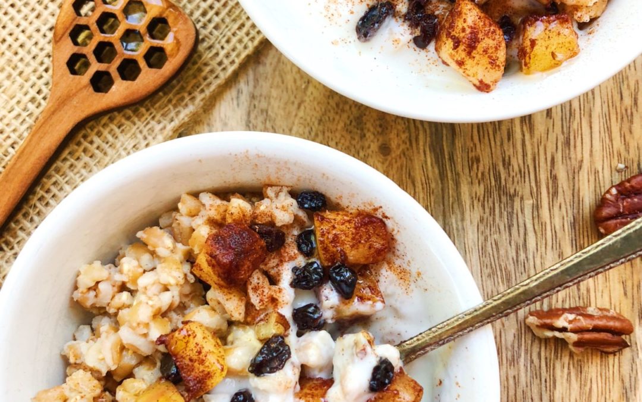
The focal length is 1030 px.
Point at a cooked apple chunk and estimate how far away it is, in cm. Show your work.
Location: (197, 358)
Edges: (182, 327), (210, 388)
Apparent span = √((210 − 182)² + (388 − 327)²) = 67 px
Real span ≈ 1.7 cm
Distance from the camera = focal length × real span ÷ apparent span = 1030 × 1.7 ÷ 67 = 26.1 cm
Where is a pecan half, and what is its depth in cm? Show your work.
Location: (582, 327)
Edges: (526, 320), (632, 331)
Apparent span = √((632 − 526)² + (331 − 320)²) = 107 px
Real span ≈ 3.1 cm
Distance from the camera = focal length × real span ÷ apparent span = 1030 × 3.1 ÷ 107 = 29.8 cm
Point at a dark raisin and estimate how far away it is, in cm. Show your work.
Location: (270, 357)
Edges: (253, 374), (284, 338)
Apparent span = √((284 − 253)² + (374 − 338)²) = 48 px
Real span ≈ 1.2 cm
Distance from the camera = focal length × real span ÷ apparent span = 1030 × 1.2 ÷ 48 = 25.8 cm
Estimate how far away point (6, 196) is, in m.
0.30
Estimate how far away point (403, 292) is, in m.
0.28
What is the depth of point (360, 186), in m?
0.27
